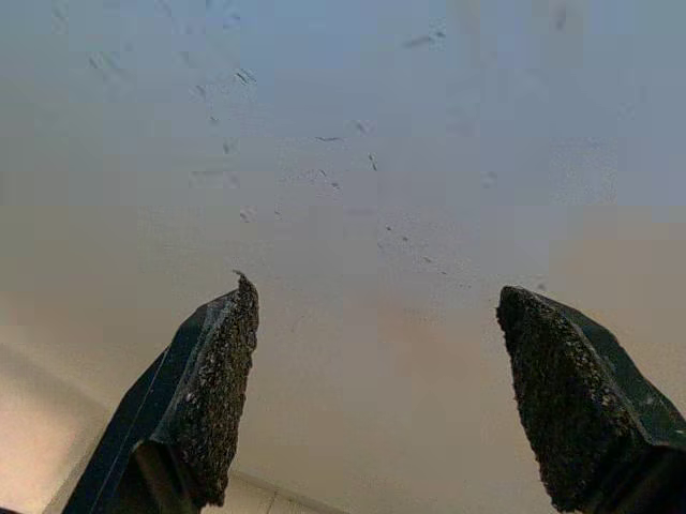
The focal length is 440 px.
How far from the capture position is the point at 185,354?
0.264 feet

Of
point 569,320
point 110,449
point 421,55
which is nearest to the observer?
point 110,449

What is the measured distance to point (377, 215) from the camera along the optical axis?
16.8cm

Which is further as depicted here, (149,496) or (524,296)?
(524,296)

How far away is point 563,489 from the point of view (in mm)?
81

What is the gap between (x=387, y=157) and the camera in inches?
5.83

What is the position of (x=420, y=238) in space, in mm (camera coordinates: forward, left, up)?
(169, -30, 5)

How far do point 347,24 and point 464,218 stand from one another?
0.246ft

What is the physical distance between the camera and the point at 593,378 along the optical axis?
0.076 meters

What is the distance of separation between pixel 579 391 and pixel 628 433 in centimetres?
1.1

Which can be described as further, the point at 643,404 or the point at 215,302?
the point at 215,302

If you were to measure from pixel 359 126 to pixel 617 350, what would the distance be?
0.098 meters

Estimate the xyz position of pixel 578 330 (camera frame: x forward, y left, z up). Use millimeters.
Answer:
(85, -46, -16)

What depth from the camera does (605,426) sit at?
0.229 feet

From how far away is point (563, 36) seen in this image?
0.345 ft

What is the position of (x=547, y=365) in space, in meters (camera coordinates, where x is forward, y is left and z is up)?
(0.089, -0.042, -0.024)

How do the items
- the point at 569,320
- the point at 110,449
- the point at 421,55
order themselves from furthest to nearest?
the point at 421,55, the point at 569,320, the point at 110,449

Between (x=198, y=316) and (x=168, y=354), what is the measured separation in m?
0.011

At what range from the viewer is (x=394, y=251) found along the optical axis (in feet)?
0.584

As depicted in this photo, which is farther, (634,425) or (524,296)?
(524,296)

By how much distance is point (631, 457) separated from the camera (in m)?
0.066

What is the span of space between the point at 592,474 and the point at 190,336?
0.249ft

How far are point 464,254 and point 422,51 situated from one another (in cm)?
7.7
